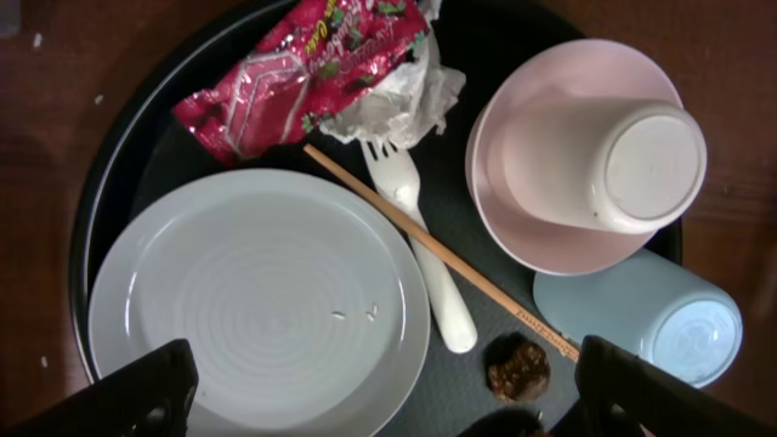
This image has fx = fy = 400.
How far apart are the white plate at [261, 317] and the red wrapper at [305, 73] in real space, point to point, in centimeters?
14.5 cm
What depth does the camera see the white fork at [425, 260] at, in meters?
0.241 m
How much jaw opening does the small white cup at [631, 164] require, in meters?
0.056 m
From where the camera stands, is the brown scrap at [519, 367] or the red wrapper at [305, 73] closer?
the red wrapper
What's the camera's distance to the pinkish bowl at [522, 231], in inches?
8.4 in
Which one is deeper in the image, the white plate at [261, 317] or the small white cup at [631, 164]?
the white plate
